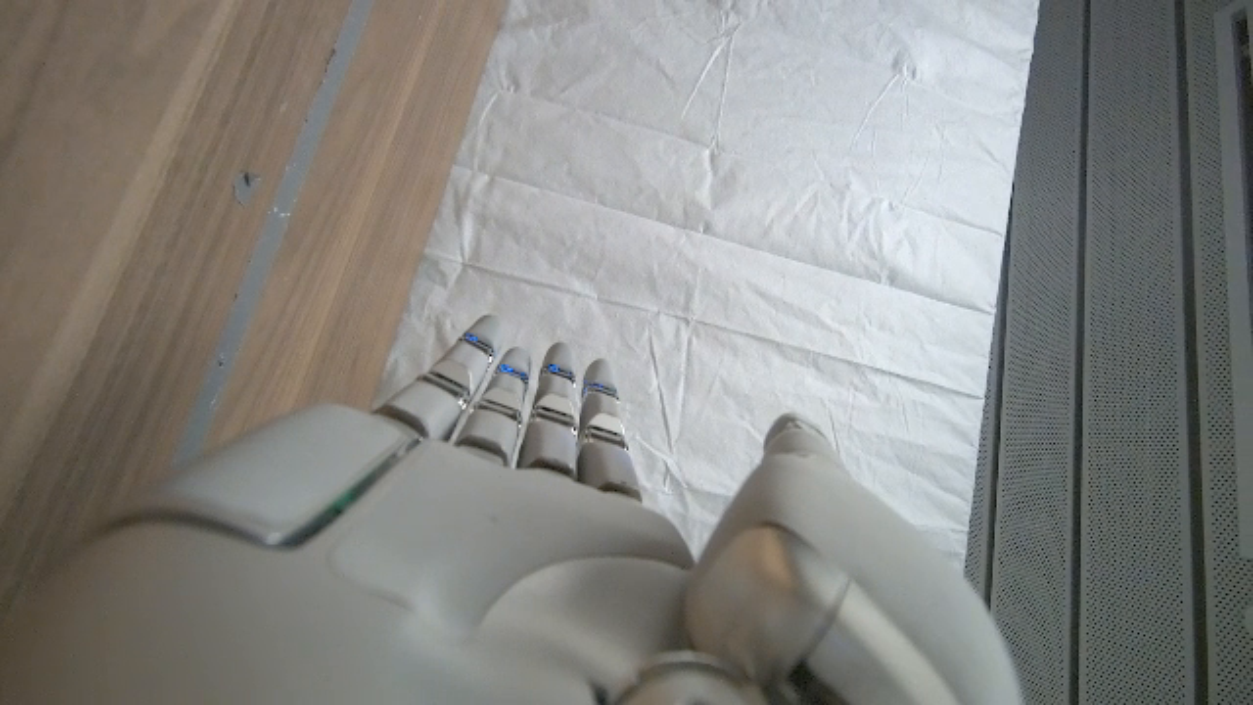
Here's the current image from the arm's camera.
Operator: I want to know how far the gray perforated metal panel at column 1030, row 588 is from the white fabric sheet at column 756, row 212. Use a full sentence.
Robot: The gray perforated metal panel at column 1030, row 588 and the white fabric sheet at column 756, row 212 sit about 127.0 cm from each other.
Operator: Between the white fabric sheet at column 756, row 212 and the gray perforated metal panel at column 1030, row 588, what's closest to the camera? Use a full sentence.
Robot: In the depth comparison of the white fabric sheet at column 756, row 212 and the gray perforated metal panel at column 1030, row 588, the closer one is the white fabric sheet.
